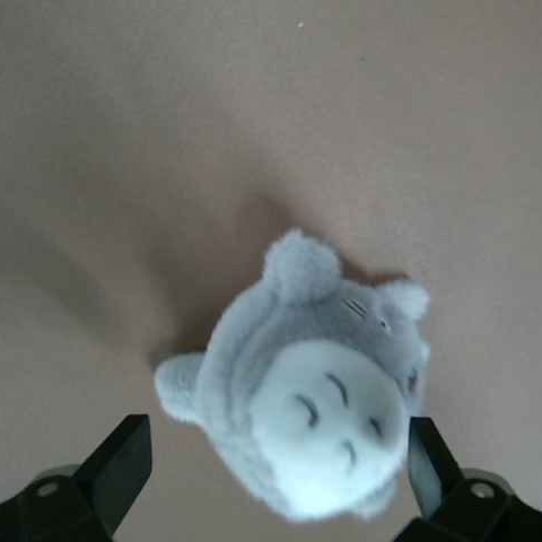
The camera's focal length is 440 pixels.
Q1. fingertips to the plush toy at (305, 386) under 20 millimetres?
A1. Nope

